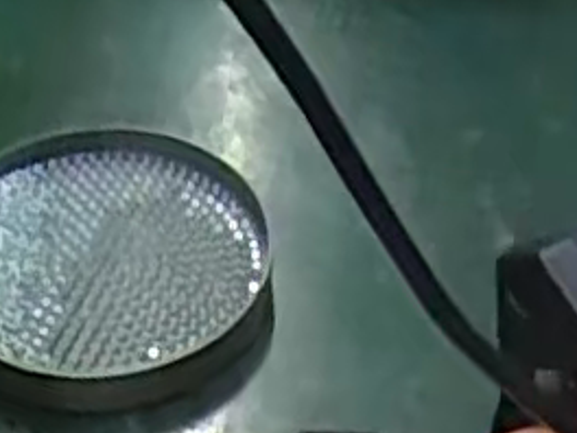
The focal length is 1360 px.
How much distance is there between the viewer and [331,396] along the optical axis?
0.431 meters

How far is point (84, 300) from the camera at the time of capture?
0.447 m

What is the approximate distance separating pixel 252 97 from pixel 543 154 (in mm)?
116

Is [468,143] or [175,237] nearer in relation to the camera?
[175,237]

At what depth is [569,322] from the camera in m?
0.307

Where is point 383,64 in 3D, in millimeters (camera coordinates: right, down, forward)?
(41, -65, 579)

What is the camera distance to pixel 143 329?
1.447ft

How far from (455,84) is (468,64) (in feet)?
0.051

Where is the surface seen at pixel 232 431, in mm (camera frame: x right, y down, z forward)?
(-17, 67, 423)

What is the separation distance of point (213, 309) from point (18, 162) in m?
0.094

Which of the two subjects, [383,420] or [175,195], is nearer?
[383,420]

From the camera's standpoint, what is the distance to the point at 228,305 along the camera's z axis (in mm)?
450

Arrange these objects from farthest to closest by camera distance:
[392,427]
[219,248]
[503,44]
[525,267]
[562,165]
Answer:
[503,44] > [562,165] > [219,248] > [392,427] > [525,267]

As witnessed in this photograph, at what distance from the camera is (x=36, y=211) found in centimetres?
47.2

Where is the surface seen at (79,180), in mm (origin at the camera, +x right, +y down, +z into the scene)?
(-75, -13, 486)

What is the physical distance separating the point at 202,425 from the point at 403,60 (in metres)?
0.214

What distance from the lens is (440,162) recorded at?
546mm

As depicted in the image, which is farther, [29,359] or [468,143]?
[468,143]

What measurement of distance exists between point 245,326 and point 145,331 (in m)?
0.033

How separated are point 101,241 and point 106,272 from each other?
0.55 inches

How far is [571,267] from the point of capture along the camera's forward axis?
12.26 inches

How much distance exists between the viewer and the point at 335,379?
1.429ft

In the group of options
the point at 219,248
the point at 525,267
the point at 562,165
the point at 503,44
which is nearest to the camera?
the point at 525,267
